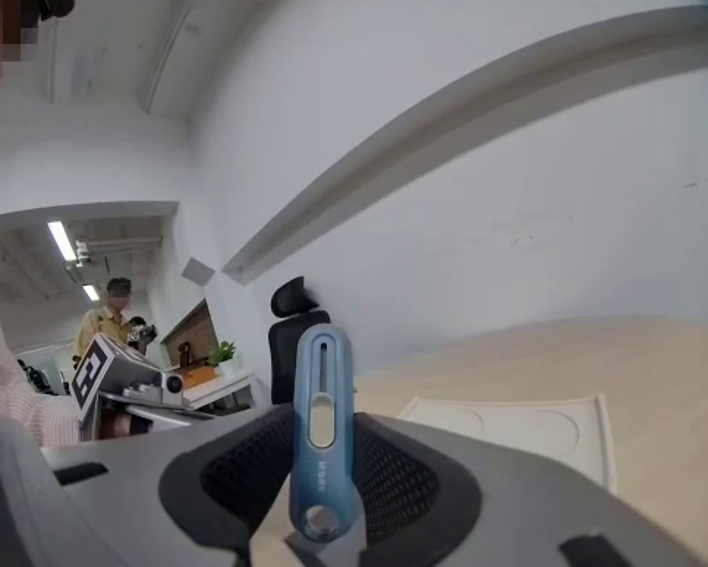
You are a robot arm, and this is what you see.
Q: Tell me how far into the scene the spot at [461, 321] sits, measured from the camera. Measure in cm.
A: Estimated at 76.9 centimeters.
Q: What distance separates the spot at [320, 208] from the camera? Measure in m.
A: It's roughly 1.013 meters from the lens.
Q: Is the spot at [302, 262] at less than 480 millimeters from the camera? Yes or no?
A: no
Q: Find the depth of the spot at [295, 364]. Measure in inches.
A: The depth is 39.2 inches.
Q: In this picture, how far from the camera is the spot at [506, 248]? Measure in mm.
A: The spot at [506, 248] sits about 656 millimeters away.
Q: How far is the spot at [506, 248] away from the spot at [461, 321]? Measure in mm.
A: roughly 294 millimeters
